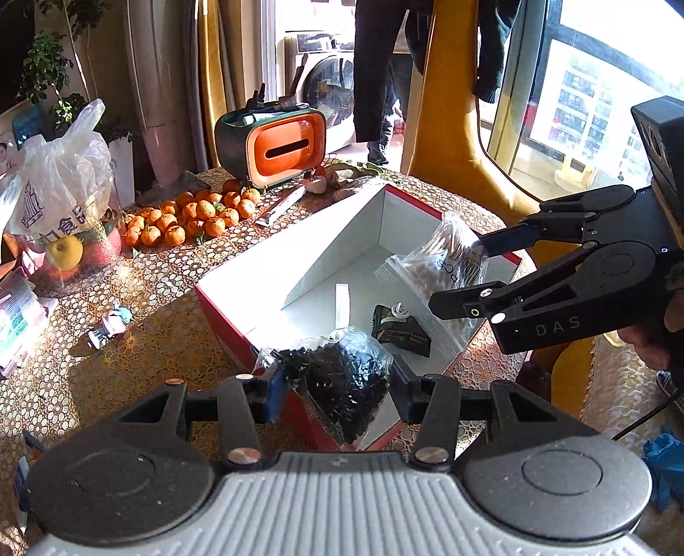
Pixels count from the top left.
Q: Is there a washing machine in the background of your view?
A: Yes, there is.
Q: Give the depth of the small dark packet @ (400, 327) relative to the camera. No need to be exact.
A: About 35 centimeters
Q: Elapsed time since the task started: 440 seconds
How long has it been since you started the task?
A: It has been 440 seconds since the task started.
Q: How far away from the viewer does the spot at (154, 130) sit? No need to be exact.
A: About 131 centimeters
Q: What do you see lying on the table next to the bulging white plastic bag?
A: A pile of small orange fruits
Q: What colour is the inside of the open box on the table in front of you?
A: The inside of the box is white.
Q: In this picture, how far from the camera is the spot @ (445, 261)? No need to be exact.
A: About 20 centimeters
